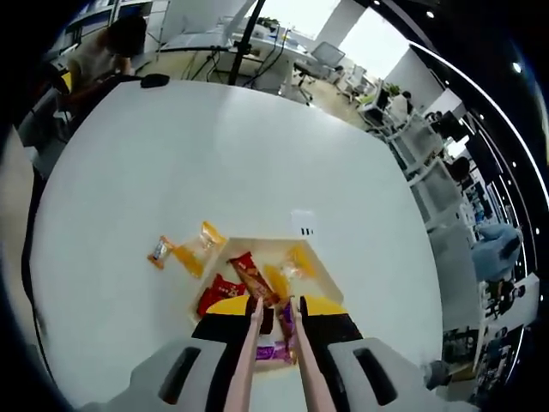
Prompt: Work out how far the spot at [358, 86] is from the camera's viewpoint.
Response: 298 cm

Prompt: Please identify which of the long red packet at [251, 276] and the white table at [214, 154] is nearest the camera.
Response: The long red packet

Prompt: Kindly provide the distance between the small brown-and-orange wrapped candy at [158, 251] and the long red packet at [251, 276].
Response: 14 cm

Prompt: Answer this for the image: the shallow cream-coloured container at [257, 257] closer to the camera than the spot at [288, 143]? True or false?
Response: True

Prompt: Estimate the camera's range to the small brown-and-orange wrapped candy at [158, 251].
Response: 21 cm

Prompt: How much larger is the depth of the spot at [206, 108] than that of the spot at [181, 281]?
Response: 17 cm

